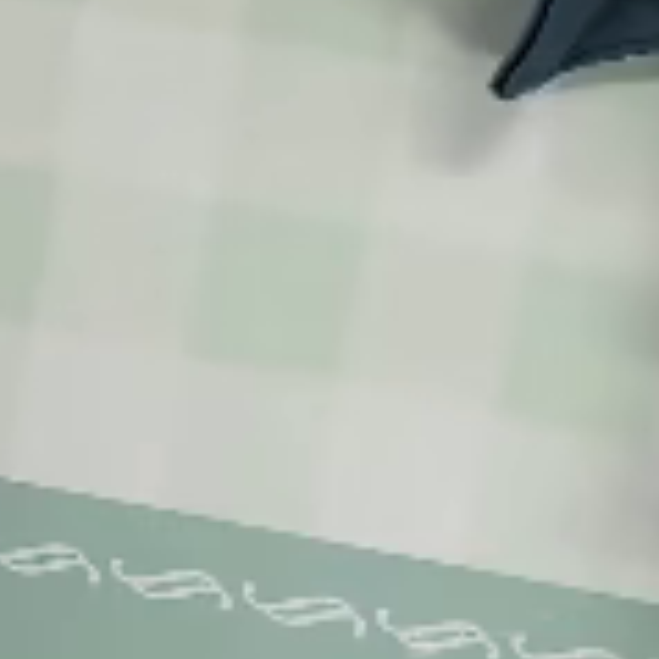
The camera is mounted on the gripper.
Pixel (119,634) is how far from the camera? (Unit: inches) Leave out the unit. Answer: 13.3
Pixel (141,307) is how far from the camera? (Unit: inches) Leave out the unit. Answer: 13.2
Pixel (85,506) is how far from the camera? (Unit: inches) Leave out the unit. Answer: 13.3
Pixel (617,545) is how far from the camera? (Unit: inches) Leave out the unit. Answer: 13.0
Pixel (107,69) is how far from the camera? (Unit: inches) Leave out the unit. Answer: 13.1
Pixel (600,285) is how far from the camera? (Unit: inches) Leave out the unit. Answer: 13.0
